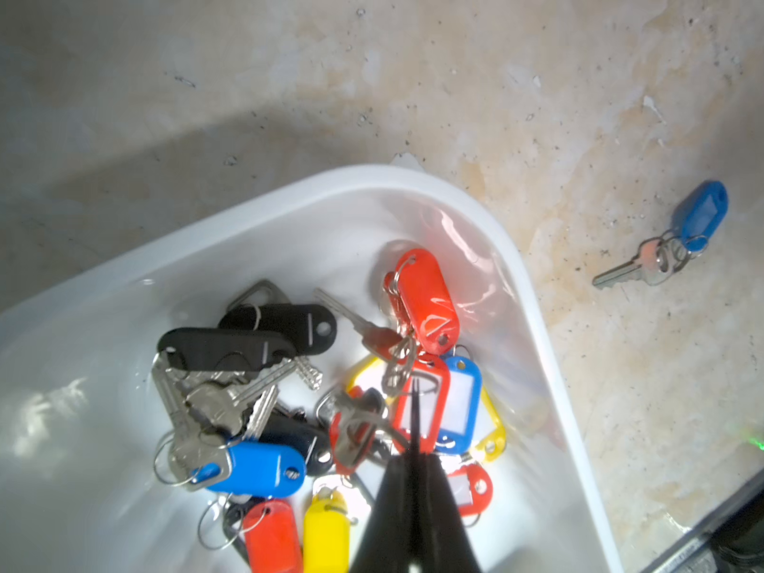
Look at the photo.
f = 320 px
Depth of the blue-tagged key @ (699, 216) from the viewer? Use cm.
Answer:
Roughly 18.9 centimetres
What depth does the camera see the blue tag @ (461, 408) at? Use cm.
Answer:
Roughly 15.3 centimetres
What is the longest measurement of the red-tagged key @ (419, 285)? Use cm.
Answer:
Roughly 4.8 centimetres
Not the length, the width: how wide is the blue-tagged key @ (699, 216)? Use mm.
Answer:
Roughly 24 millimetres
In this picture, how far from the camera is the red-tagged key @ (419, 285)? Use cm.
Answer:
Roughly 14.6 centimetres
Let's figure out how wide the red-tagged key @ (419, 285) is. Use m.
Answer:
Roughly 0.021 metres
